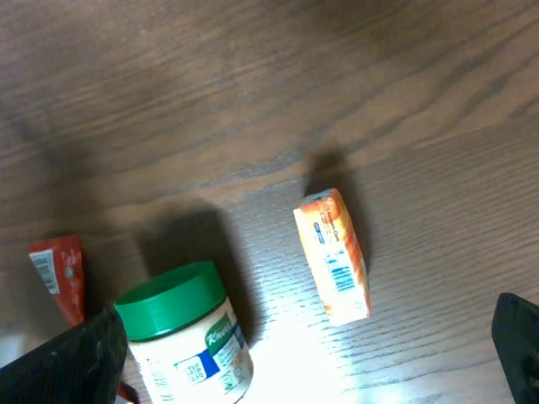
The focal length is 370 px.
(1) If the red packet located at (54,254) drifted to the right in the image, would it gain clearance from the jar located at (186,342)?
Solution: no
(2) Suppose a detector swapped the horizontal pixel positions of the jar located at (186,342) and the red packet located at (54,254), with x growing rightward. Would the x-value it gives the red packet located at (54,254) be too large or too small?
Solution: too large
(3) Using top-left origin pixel coordinates, which of the jar located at (186,342) or the red packet located at (54,254) has the minimum vertical coordinate?
Solution: the red packet
